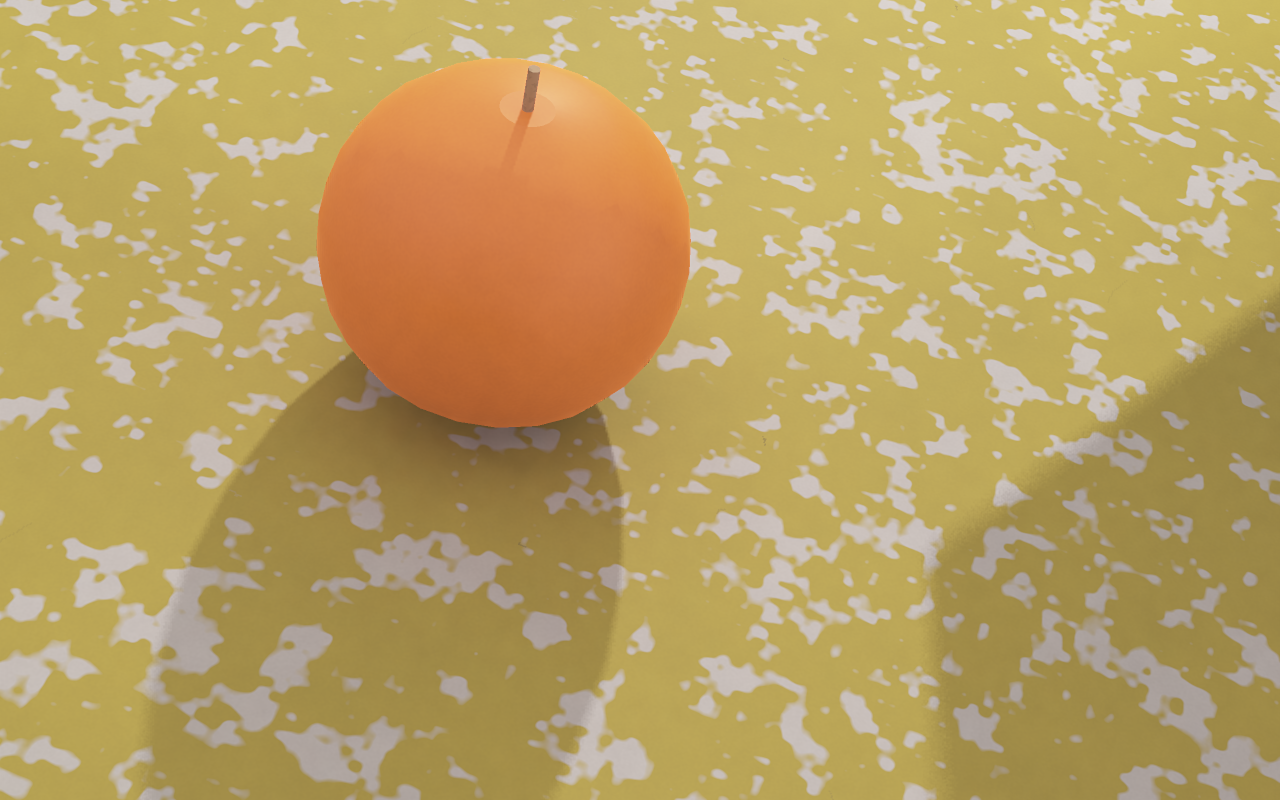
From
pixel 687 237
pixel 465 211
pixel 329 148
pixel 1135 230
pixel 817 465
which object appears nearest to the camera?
pixel 465 211

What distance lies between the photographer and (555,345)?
0.398 metres

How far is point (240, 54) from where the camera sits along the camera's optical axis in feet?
1.697

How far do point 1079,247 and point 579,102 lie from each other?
17.4cm

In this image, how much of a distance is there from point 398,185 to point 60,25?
16.6cm

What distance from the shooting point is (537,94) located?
40.6 cm

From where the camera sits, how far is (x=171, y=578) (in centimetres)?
39.8

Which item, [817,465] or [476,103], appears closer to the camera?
[476,103]

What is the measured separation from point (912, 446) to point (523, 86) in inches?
5.03

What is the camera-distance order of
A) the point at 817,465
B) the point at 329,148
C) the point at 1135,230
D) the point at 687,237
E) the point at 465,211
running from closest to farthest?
the point at 465,211
the point at 687,237
the point at 817,465
the point at 329,148
the point at 1135,230

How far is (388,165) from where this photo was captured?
398 millimetres

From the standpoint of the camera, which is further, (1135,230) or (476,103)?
(1135,230)

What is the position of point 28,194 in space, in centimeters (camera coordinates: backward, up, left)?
(-46.7, 4.9, 14.6)

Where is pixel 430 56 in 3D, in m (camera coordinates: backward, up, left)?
(-0.531, 0.093, 0.057)

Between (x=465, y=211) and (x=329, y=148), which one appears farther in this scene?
(x=329, y=148)

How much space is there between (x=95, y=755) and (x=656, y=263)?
0.147m

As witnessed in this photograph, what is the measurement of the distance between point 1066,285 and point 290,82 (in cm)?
20.9

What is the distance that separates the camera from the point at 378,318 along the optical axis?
1.315ft

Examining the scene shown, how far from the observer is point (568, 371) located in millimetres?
404

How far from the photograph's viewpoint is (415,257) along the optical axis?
392 millimetres

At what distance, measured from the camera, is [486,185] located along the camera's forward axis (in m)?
0.390

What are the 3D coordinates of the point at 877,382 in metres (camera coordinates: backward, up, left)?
(-0.473, 0.004, -0.057)

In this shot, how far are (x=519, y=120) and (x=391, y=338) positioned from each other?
2.03 inches
